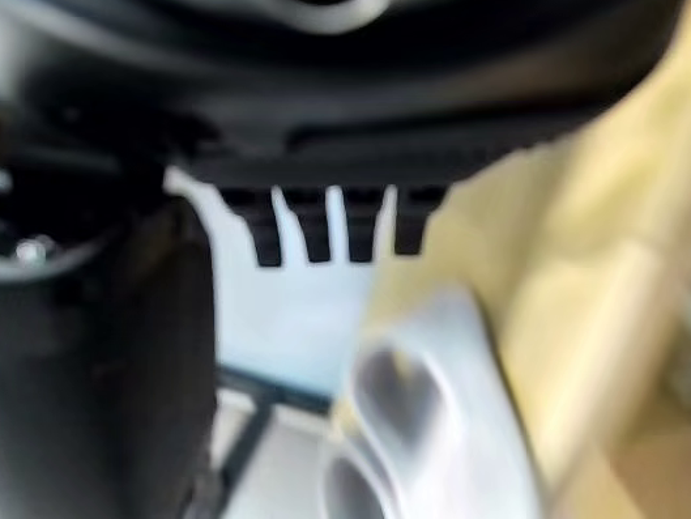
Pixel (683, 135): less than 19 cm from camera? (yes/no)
yes
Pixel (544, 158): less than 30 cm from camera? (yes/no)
yes
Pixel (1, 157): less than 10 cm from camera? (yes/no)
yes
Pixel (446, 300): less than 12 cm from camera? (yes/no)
no
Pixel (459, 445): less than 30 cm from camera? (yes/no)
yes
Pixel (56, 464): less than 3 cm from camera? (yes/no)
no
